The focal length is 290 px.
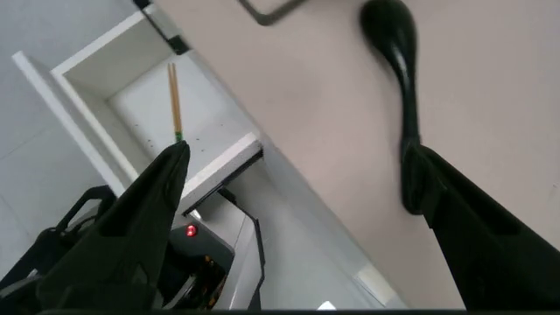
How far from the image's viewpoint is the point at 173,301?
742 millimetres

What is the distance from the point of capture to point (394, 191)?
205 millimetres

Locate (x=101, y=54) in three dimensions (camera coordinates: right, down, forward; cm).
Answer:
(-32.0, -18.7, 51.5)

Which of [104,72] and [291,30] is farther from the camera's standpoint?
[104,72]

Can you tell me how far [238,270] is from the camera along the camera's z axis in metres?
0.711

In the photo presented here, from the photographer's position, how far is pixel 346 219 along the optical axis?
0.201 meters

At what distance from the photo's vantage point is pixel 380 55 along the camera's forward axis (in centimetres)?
21.7

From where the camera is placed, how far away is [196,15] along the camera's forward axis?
217 mm

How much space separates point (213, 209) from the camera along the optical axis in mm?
743

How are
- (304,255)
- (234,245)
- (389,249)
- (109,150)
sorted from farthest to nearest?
(304,255) > (234,245) > (109,150) > (389,249)

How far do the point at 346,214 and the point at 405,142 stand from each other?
0.215 ft

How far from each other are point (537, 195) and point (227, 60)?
0.825 feet

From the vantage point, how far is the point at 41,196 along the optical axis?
1.027 metres

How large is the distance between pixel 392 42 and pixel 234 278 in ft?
2.185

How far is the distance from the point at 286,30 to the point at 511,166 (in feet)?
0.651

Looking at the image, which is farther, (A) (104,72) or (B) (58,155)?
(B) (58,155)

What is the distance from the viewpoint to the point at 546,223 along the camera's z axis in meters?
0.207

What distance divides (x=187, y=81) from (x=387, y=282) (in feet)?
1.869

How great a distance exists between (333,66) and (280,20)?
5.4 centimetres

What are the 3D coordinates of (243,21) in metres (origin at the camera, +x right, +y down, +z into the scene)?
(-0.026, -0.104, 0.217)

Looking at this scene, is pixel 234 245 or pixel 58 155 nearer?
pixel 234 245

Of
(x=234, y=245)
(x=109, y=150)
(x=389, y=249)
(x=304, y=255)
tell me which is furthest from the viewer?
(x=304, y=255)

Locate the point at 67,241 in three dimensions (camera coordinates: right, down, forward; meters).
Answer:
(-0.518, 0.206, 0.701)
